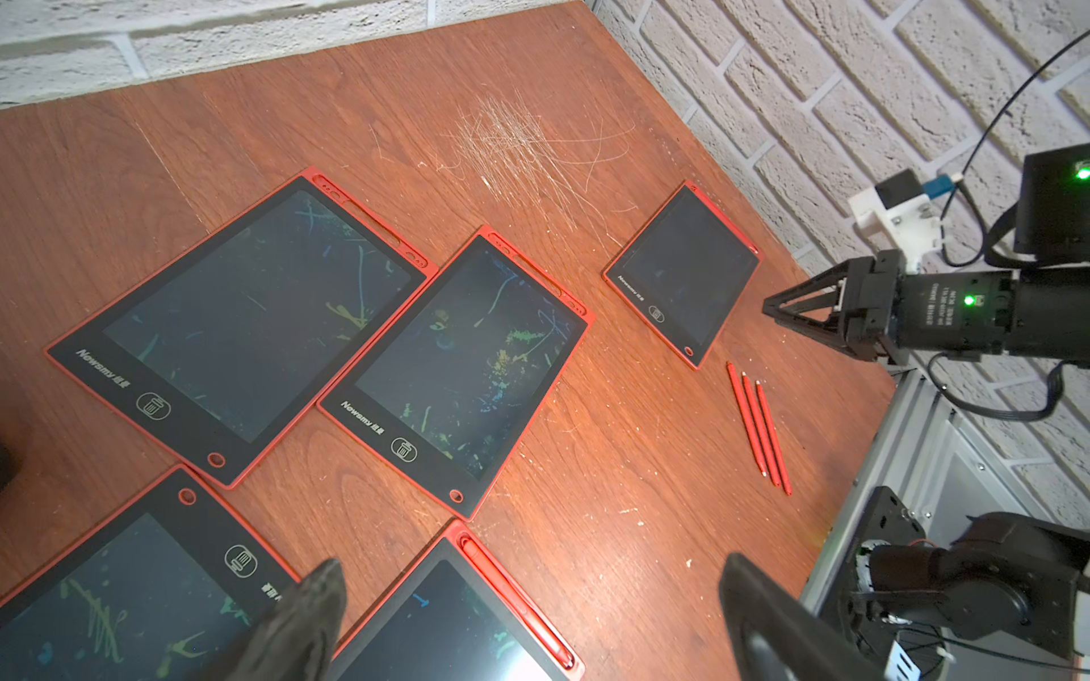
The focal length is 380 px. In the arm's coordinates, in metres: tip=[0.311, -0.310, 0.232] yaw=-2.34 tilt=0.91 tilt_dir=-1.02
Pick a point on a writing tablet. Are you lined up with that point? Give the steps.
Writing tablet: pixel (210, 356)
Where the gripper would land if lowered straight down: (448, 538)
Offset right in the picture ≈ -0.178 m
Offset up in the picture ≈ 0.113 m
Picture right, in the arm's axes = (cos(yaw), sin(yaw)) = (cos(-2.34), sin(-2.34)) = (-0.696, -0.718)
Picture up, in the arm's axes = (-sin(yaw), cos(yaw)) = (0.718, -0.696)
Move = offset right * picture right + offset up * picture up = -0.178 * (-0.696, -0.718) + 0.113 * (0.718, -0.696) = (0.205, 0.049) m
Target = tip + move = (0.311, -0.310) + (0.205, 0.049) = (0.516, -0.261) m
Length of the move = sqrt(0.205^2 + 0.049^2) = 0.211 m
Lined up (within 0.02 m)? 0.211 >= 0.02, so no
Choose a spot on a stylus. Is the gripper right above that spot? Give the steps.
Stylus: pixel (736, 384)
Where the gripper would land if lowered straight down: (448, 538)
Offset right in the picture ≈ 0.301 m
Offset up in the picture ≈ 0.141 m
Picture right, in the arm's axes = (cos(yaw), sin(yaw)) = (cos(-2.34), sin(-2.34)) = (-0.696, -0.718)
Picture up, in the arm's axes = (-sin(yaw), cos(yaw)) = (0.718, -0.696)
Move = offset right * picture right + offset up * picture up = 0.301 * (-0.696, -0.718) + 0.141 * (0.718, -0.696) = (-0.108, -0.314) m
Target = tip + move = (0.311, -0.310) + (-0.108, -0.314) = (0.203, -0.624) m
Length of the move = sqrt((-0.108)^2 + (-0.314)^2) = 0.332 m
Lined up (within 0.02 m)? 0.332 >= 0.02, so no
